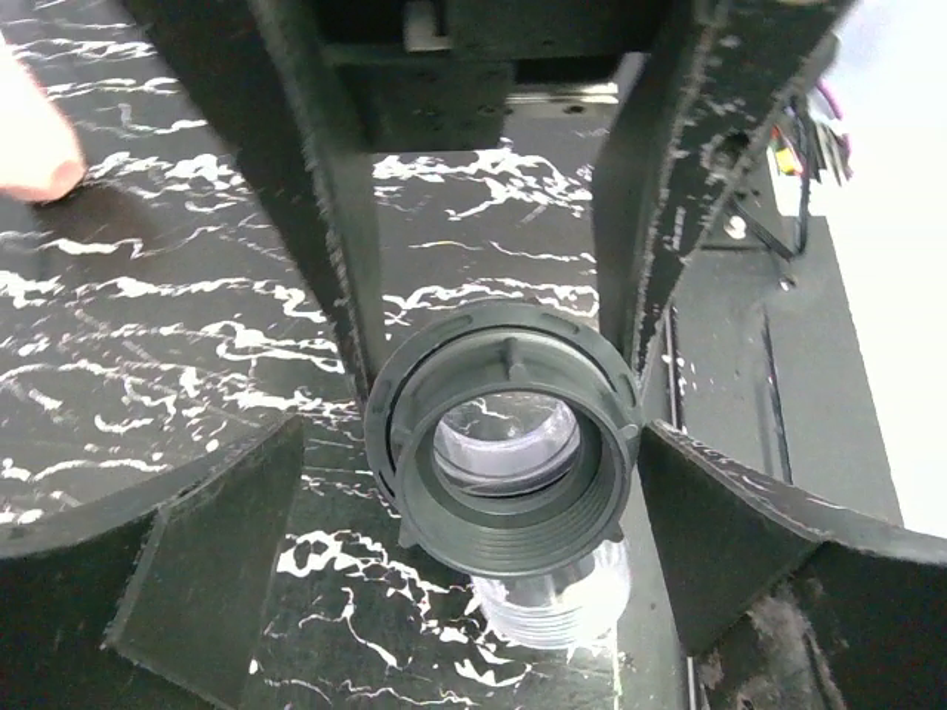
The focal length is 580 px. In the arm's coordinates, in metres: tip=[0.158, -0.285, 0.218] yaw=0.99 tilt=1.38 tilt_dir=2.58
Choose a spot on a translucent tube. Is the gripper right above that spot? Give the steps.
Translucent tube: at (560, 610)
Where the gripper would land: (468, 435)
Offset right in the image ≈ 0.026 m
Offset up in the image ≈ -0.036 m
Image right, in the arm's axes = (cos(yaw), sin(yaw)) = (cos(0.99), sin(0.99)) = (0.549, 0.836)
Image up, in the arm's axes = (-sin(yaw), cos(yaw)) = (-0.836, 0.549)
Move = offset right * image right + offset up * image up = 0.026 * (0.549, 0.836) + (-0.036) * (-0.836, 0.549) = (0.044, 0.002) m
Target = tip + move = (0.158, -0.285) + (0.044, 0.002) = (0.202, -0.283) m
Length of the move = sqrt(0.044^2 + 0.002^2) = 0.044 m
Lined up (within 0.02 m)? 0.044 >= 0.02, so no
